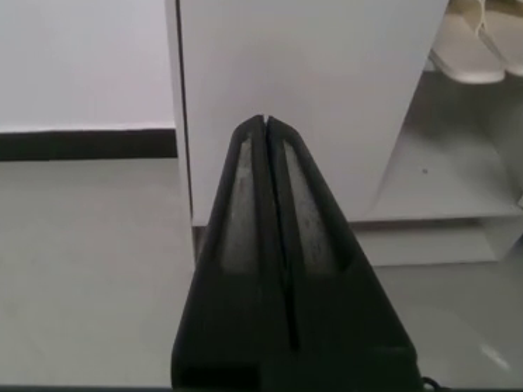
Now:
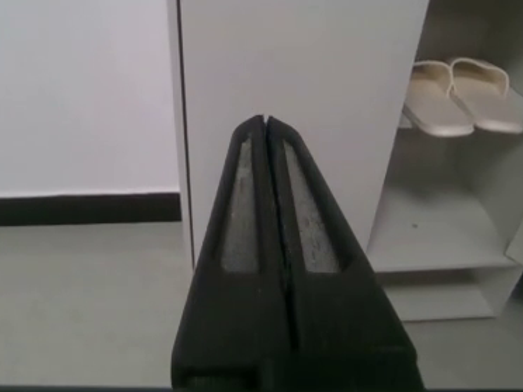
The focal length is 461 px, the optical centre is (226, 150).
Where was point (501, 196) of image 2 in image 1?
[520, 142]
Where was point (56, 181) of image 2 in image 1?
[45, 117]
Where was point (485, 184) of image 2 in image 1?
[504, 129]
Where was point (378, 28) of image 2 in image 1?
out of view
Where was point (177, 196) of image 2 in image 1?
[173, 132]
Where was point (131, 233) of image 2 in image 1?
[126, 171]
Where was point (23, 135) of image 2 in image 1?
[4, 67]
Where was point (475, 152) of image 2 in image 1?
[497, 90]
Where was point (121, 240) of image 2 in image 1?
[116, 178]
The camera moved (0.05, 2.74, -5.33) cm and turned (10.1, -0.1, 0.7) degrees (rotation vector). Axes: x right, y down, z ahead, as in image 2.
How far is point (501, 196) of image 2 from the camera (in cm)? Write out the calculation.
Match in image 1: (520, 142)
Lens distortion: small
Corrected for the turn = (520, 142) rotated by (-10.1, 0.1, -0.7) degrees = (525, 220)
Disparity in x = 525 - 501 = 24 px
Pixels from centre = 525 - 226 = 299 px
Depth = (focal length * move right - pixels from centre * move ahead) / disparity = (461 * 0.05 - 299 * (-5.33)) / 24 = (23.05 - (-1593.67)) / 24 = 1616.72 / 24 = 67.4 cm
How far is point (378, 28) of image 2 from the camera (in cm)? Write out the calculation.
Match in image 1: out of view, so can't triangulate
Depth ~ 43.0 cm
